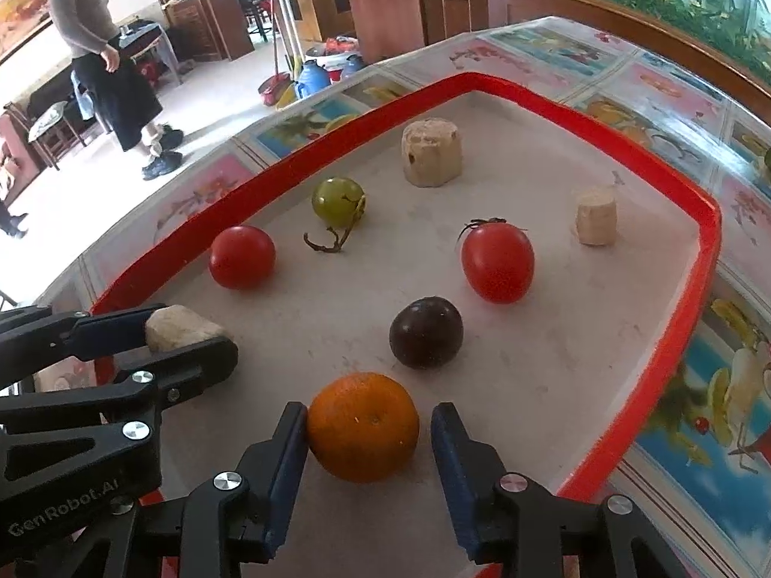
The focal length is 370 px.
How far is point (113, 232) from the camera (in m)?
0.22
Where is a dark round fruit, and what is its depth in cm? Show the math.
Location: (427, 328)
Edges: (392, 351), (460, 317)
Size in pixels = sqrt((460 - 392)^2 + (351 - 317)^2) = 76 px
Physical size: about 2.7 cm
Distance from the camera = focal length * physical size / size in pixels = 370 * 2.7 / 76 = 13.1 cm
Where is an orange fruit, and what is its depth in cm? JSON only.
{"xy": [363, 420], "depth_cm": 10.3}
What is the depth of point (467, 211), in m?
0.18
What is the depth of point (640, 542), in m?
0.05
